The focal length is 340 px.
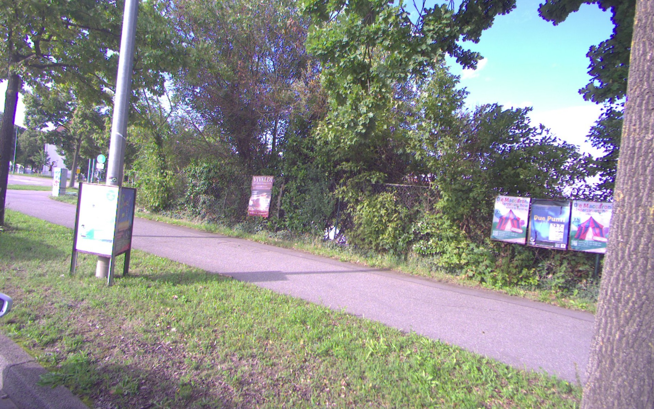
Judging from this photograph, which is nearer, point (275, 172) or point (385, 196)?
point (385, 196)

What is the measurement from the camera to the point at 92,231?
437 cm

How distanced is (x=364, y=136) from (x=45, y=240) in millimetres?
6596

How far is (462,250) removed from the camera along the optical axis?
808 centimetres

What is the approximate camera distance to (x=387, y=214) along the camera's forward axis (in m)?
7.66

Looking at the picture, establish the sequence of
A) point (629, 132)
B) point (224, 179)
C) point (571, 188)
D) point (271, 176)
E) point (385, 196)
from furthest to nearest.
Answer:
1. point (224, 179)
2. point (271, 176)
3. point (385, 196)
4. point (571, 188)
5. point (629, 132)

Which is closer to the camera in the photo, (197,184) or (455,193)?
(455,193)

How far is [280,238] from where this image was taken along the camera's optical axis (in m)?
9.49

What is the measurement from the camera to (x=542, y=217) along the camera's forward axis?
6255 mm

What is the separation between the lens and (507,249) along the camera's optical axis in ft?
21.8

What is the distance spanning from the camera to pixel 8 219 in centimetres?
850

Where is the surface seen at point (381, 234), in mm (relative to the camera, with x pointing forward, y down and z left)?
(7775, 461, -1219)

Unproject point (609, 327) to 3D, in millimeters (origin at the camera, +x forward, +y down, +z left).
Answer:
(4773, 1555, -3986)

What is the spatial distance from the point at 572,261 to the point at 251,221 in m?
7.87

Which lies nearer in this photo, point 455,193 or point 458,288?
point 458,288

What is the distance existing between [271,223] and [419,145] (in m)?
4.74

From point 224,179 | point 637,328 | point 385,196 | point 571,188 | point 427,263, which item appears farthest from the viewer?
point 224,179

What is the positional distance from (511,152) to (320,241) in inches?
186

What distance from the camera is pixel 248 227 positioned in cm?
1012

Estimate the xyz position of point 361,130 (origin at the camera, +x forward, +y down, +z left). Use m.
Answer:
(4.19, -1.00, -0.41)

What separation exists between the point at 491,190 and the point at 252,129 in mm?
7159

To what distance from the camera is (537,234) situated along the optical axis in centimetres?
630

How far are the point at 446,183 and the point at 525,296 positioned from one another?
8.05 feet
